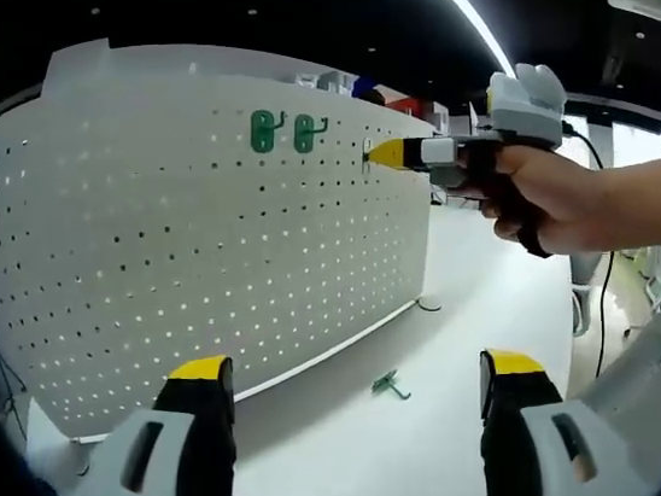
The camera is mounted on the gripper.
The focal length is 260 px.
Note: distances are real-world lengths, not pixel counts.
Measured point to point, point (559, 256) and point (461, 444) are 94.1cm apart.
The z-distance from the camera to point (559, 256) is 71.2cm.
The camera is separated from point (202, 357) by 24.3cm.
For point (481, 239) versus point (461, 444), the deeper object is point (481, 239).
